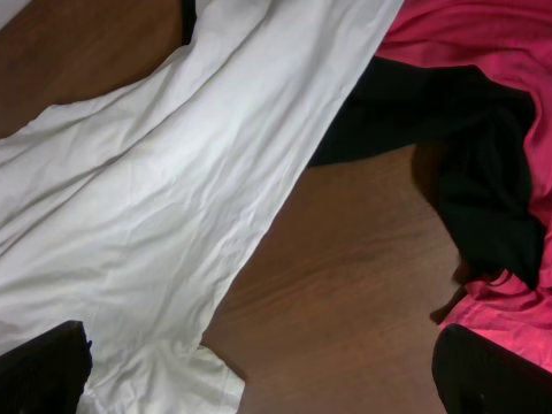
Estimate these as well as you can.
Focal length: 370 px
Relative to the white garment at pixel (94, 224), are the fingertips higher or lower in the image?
lower
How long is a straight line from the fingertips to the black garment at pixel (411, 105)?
roughly 288 mm
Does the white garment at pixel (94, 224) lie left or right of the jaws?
left
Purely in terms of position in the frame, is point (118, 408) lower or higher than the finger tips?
lower
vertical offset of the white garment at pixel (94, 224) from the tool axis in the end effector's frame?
down by 126 mm
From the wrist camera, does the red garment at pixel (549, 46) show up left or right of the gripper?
right
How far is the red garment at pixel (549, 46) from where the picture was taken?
roughly 276 mm
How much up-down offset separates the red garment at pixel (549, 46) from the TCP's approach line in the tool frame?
up by 65 mm
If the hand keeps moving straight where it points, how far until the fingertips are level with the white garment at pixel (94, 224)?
roughly 307 mm
